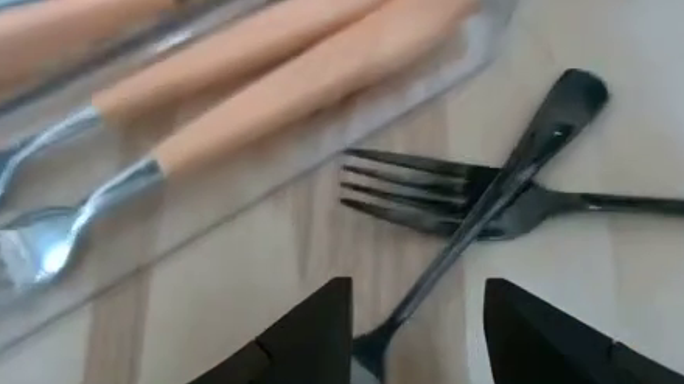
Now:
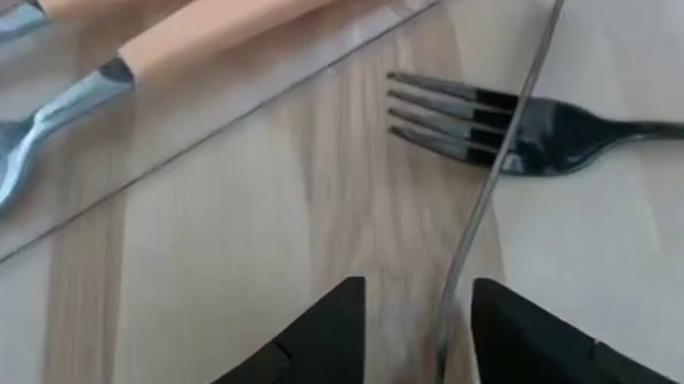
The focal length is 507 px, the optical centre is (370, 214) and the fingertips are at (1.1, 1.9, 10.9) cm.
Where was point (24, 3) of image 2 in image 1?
[83, 110]
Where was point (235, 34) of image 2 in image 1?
[251, 132]
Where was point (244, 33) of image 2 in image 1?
[260, 130]
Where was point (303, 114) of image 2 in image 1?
[305, 198]
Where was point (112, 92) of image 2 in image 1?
[147, 181]
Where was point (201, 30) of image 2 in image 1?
[227, 126]
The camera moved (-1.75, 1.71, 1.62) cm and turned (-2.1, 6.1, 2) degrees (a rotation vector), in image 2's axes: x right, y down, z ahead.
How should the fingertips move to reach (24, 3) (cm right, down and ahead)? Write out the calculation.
Same point in image 1: (83, 110)
Lens distortion: small
With the camera's turn undone = (83, 110) rotated by (2.1, -6.1, -2) degrees = (0, 94)
Disparity in y = 94 − 3 = 91 px
Pixels from centre = 94 − 214 = -120 px
Depth = (focal length × move down − pixels from centre × move ahead) / disparity = (507 × 1.71 − (-120) × 1.62) / 91 = (866.97 − (-194.4)) / 91 = 1061.37 / 91 = 11.7 cm
Right of the camera = (x − centre x) × depth / focal length = (24 − 370) × 11.7 / 507 = -8.0 cm
Down from the camera = (y − centre y) × depth / focal length = (3 − 214) × 11.7 / 507 = -4.9 cm
Offset = (right, down, depth) − fingertips = (-8.0, -4.9, 11.7) − (1.1, 1.9, 10.9) = (-9.1, -6.8, 0.8) cm
Between the fingers? no
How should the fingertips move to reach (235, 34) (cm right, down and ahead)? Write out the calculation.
Same point in image 1: (251, 132)
Lens distortion: small
With the camera's turn undone = (251, 132) rotated by (2.1, -6.1, -2) degrees = (188, 115)
Disparity in y = 115 − 34 = 81 px
Pixels from centre = 115 − 214 = -99 px
Depth = (focal length × move down − pixels from centre × move ahead) / disparity = (507 × 1.71 − (-99) × 1.62) / 81 = (866.97 − (-160.38)) / 81 = 1027.35 / 81 = 12.7 cm
Right of the camera = (x − centre x) × depth / focal length = (235 − 370) × 12.7 / 507 = -3.4 cm
Down from the camera = (y − centre y) × depth / focal length = (34 − 214) × 12.7 / 507 = -4.5 cm
Offset = (right, down, depth) − fingertips = (-3.4, -4.5, 12.7) − (1.1, 1.9, 10.9) = (-4.5, -6.4, 1.8) cm
Between the fingers? no
